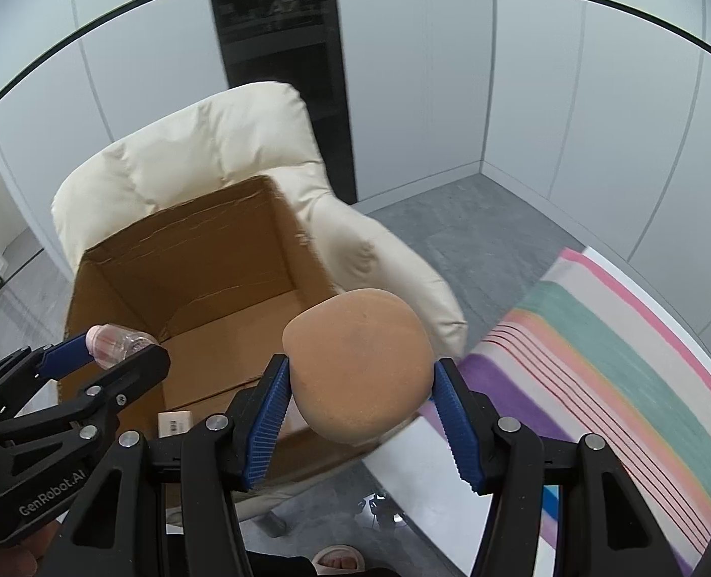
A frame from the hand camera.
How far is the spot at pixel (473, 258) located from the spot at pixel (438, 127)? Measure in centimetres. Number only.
58.9
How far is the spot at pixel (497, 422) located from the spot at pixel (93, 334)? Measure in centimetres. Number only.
19.7
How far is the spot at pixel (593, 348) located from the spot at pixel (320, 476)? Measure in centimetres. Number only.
41.2
